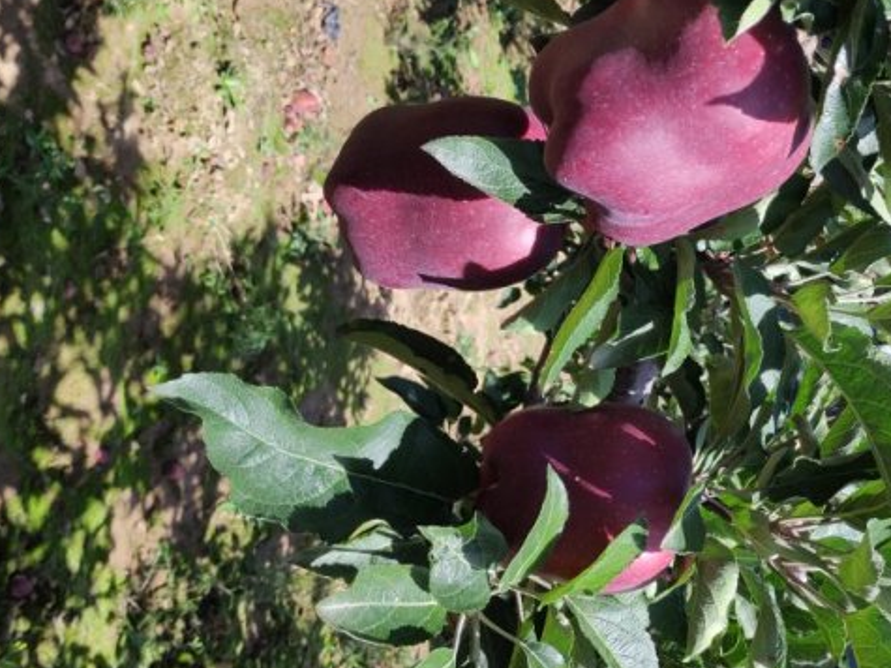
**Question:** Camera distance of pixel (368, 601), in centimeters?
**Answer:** ~36.8 centimeters.

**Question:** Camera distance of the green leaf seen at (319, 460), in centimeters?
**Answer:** ~38.4 centimeters.

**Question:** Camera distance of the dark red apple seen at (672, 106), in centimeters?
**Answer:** ~34.5 centimeters.

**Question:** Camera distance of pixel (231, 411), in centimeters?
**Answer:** ~36.7 centimeters.

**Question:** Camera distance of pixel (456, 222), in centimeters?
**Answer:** ~43.9 centimeters.

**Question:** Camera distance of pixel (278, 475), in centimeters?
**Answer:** ~37.6 centimeters.

